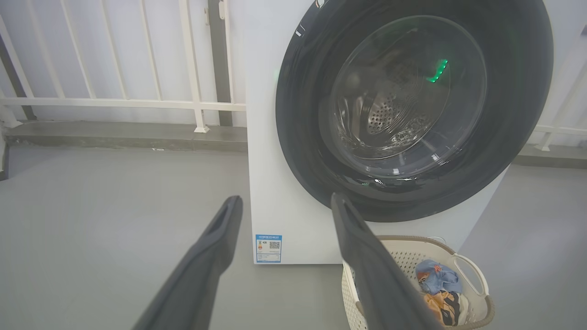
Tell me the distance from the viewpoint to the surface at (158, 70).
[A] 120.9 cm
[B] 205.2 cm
A
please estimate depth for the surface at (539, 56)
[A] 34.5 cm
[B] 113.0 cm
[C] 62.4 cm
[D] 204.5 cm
A
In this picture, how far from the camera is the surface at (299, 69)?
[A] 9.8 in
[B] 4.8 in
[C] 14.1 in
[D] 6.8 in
C
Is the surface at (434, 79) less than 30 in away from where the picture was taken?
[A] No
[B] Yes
B
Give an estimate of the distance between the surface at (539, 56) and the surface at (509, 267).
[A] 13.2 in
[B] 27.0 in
B
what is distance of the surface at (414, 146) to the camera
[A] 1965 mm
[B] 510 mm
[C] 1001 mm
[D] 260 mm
B
